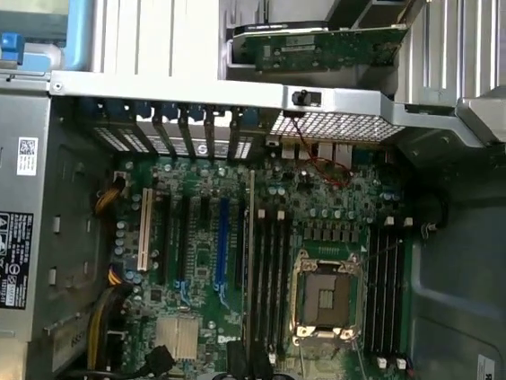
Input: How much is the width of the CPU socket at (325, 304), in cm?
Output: ~7.8 cm.
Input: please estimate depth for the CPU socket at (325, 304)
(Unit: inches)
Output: ~14.9 in.
